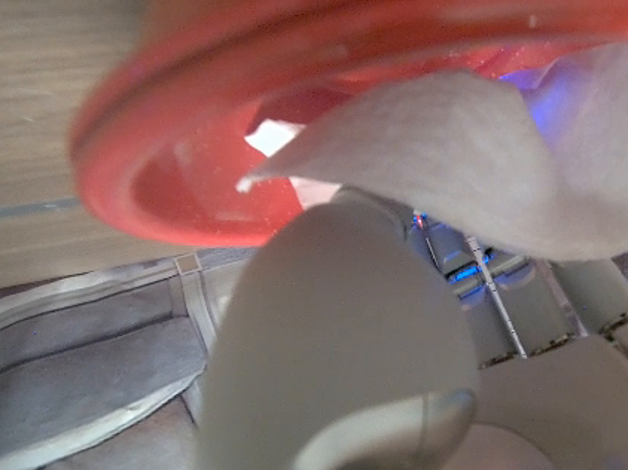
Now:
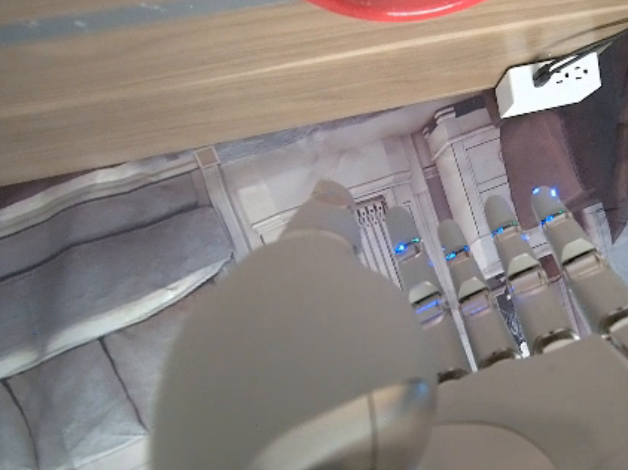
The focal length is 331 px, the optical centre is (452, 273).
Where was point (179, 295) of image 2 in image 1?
[140, 415]
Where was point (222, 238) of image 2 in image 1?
[196, 350]
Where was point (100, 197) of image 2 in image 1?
[62, 307]
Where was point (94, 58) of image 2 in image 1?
[65, 221]
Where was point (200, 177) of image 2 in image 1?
[178, 285]
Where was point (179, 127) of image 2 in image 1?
[159, 246]
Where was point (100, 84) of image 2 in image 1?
[71, 233]
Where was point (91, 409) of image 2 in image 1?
out of view
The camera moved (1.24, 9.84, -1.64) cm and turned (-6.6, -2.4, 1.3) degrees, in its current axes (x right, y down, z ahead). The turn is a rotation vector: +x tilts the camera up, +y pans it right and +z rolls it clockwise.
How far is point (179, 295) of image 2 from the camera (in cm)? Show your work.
In image 1: (140, 415)
Lens distortion: small, but non-square pixels can throw off triangulation
Depth by eye ≈ 48.0 cm
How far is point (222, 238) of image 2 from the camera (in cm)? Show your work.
In image 1: (196, 350)
Lens distortion: small, but non-square pixels can throw off triangulation
Depth by eye ≈ 49.0 cm
